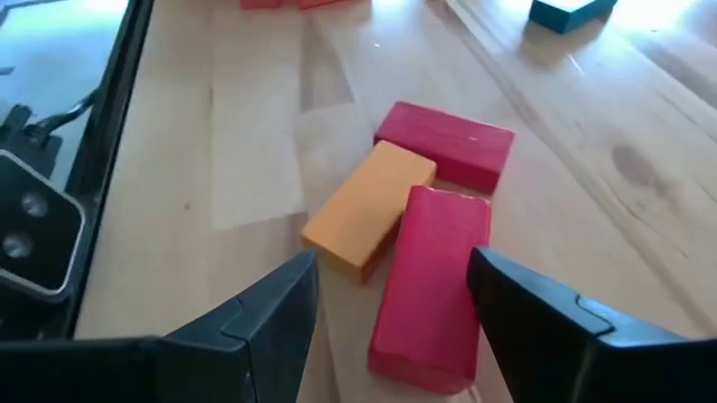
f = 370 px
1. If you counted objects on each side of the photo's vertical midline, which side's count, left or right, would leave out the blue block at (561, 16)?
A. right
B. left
B. left
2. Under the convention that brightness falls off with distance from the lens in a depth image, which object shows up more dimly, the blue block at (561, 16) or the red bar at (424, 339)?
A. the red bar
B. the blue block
B. the blue block
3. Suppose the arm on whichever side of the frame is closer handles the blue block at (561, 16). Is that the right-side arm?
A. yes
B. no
A. yes
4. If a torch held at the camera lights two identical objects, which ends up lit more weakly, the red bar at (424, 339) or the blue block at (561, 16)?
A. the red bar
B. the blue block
B. the blue block
